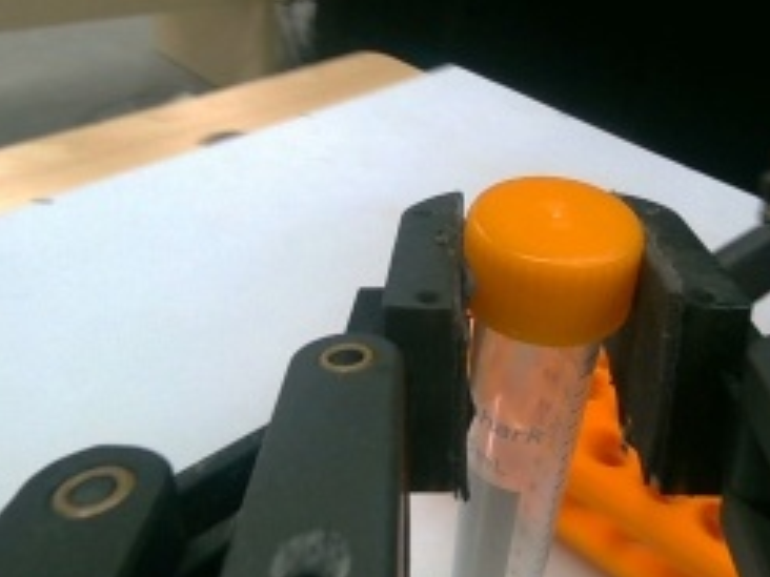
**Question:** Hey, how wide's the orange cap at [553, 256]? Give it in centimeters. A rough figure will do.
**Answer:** 2 centimeters

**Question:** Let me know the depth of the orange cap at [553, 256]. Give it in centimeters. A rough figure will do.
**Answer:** The depth is 9 centimeters.

